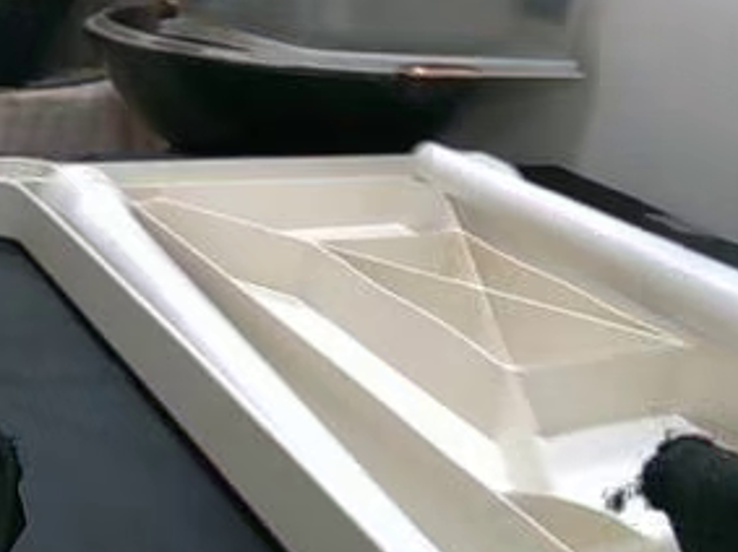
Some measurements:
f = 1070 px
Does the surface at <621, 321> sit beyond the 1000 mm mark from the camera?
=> no
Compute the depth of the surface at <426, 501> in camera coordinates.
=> About 35.8 cm.
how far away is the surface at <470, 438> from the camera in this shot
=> Somewhere near 41.5 cm.
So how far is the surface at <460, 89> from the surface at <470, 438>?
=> Approximately 44.2 cm.
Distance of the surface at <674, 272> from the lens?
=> That's 53.6 cm.
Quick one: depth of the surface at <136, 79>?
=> I'd say 85.2 cm.
